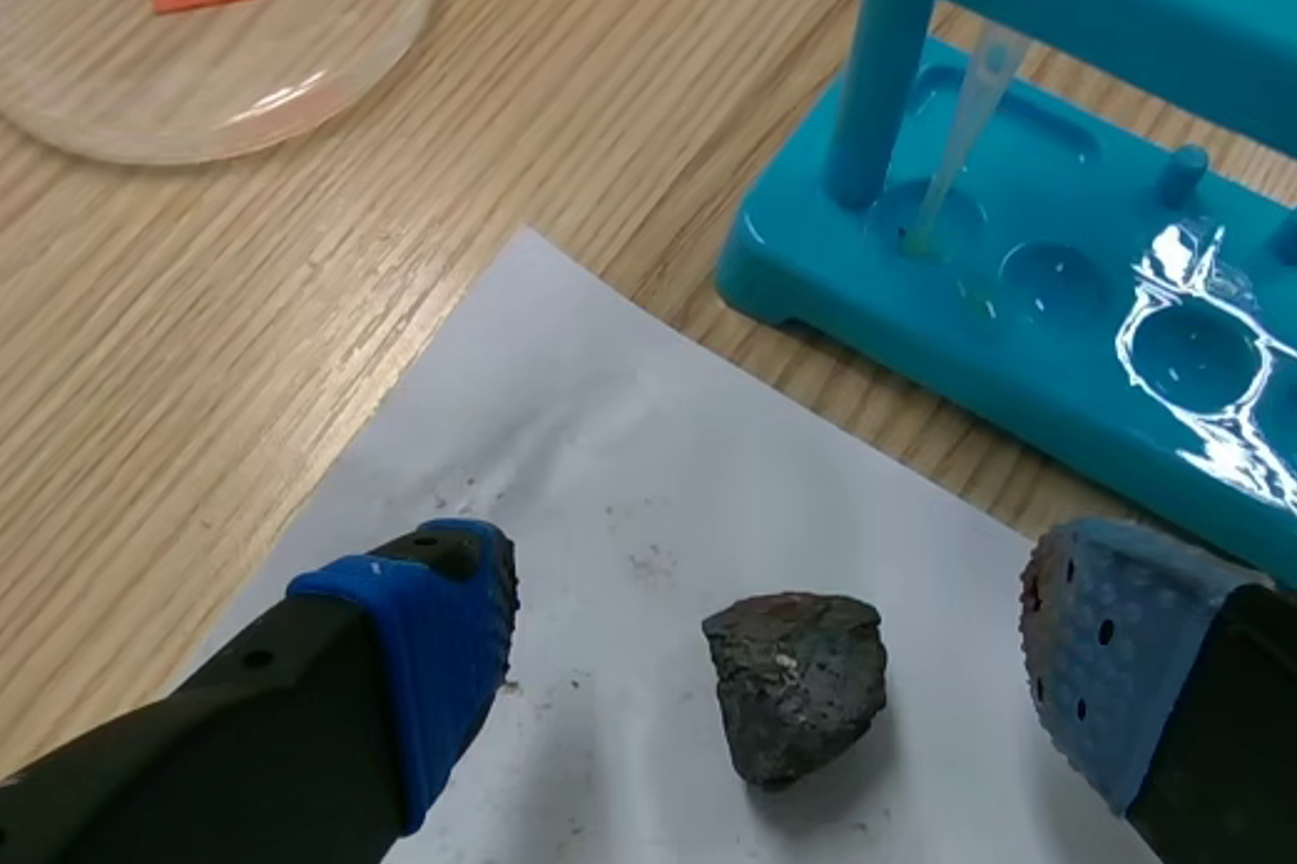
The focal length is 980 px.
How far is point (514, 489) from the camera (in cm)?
14.5
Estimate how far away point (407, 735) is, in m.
0.099
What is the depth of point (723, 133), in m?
0.176
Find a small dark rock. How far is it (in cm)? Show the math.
Pixel: (800, 658)
Endpoints: (721, 702), (884, 667)
Size in the image = √((884 - 721)² + (702 - 667)²) = 167 px
True size ≈ 2.1 cm
Depth = focal length · true size / size in the image = 980 · 2.1 / 167 = 12.3 cm
